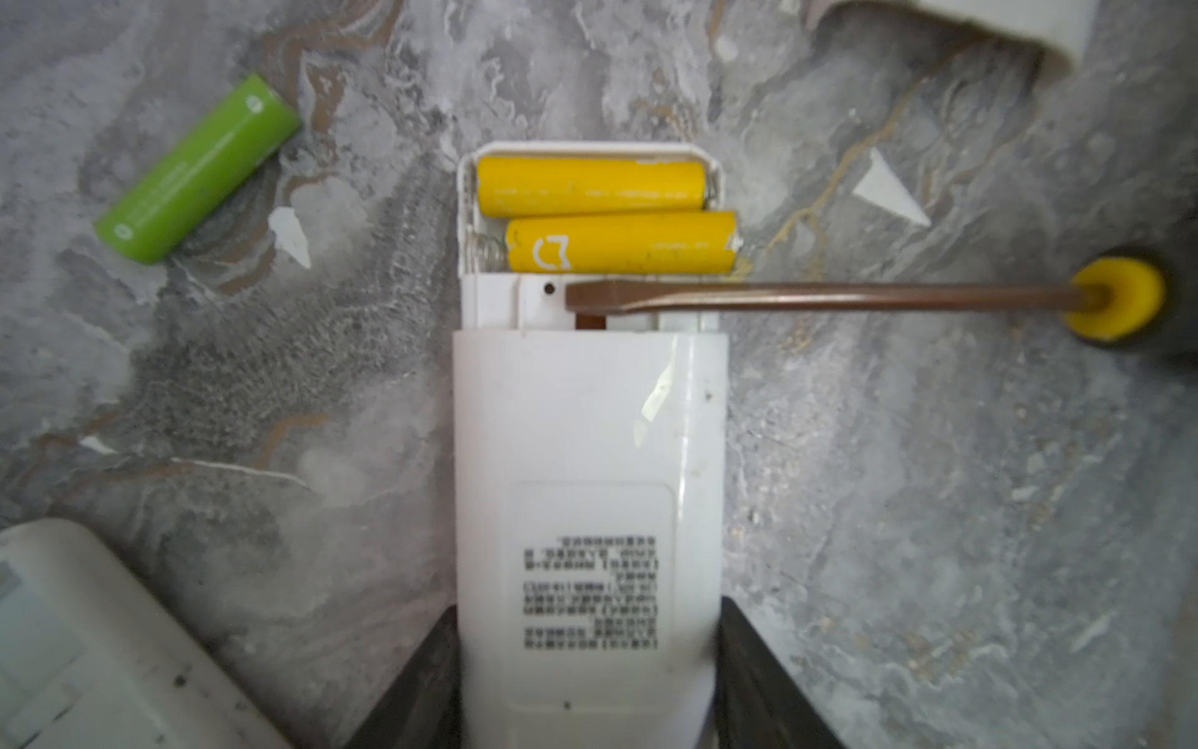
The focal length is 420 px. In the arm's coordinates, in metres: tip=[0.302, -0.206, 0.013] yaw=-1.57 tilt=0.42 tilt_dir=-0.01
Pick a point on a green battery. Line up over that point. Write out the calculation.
Green battery: at (251, 123)
Going straight down, the gripper lands at: (582, 629)
Error right in the image ≈ -0.064 m
Error up in the image ≈ 0.100 m
Image right, in the arm's axes = (cos(yaw), sin(yaw)) = (cos(-1.57), sin(-1.57)) = (0.001, -1.000)
Image up, in the arm's axes = (-sin(yaw), cos(yaw)) = (1.000, 0.001)
Move = error right × image right + error up × image up = -0.064 × (0.001, -1.000) + 0.100 × (1.000, 0.001) = (0.100, 0.064) m
Target = tip + move = (0.302, -0.206) + (0.100, 0.064) = (0.402, -0.142) m
Length of the move = √(0.100² + 0.064²) = 0.119 m
Lined up already (within 0.02 m)? 0.119 ≥ 0.02, so no
